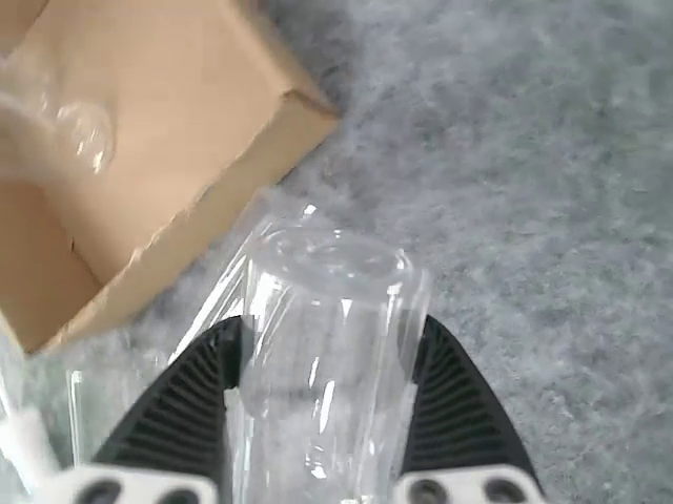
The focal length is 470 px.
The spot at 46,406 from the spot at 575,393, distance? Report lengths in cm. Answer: about 26.3 cm
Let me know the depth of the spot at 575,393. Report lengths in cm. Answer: about 17.6 cm
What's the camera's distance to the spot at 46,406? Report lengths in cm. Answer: about 25.8 cm
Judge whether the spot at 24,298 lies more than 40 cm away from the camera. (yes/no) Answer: no
